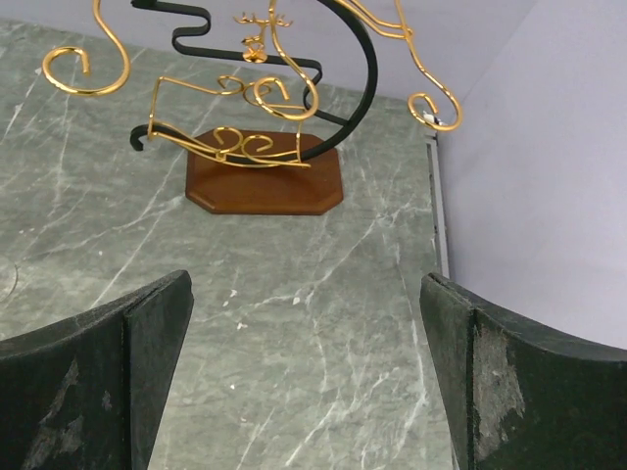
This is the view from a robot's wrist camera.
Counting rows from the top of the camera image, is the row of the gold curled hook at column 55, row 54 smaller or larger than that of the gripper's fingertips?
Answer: Smaller.
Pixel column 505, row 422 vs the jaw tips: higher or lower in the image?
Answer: Lower.
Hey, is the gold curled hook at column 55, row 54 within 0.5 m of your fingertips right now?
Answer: Yes.
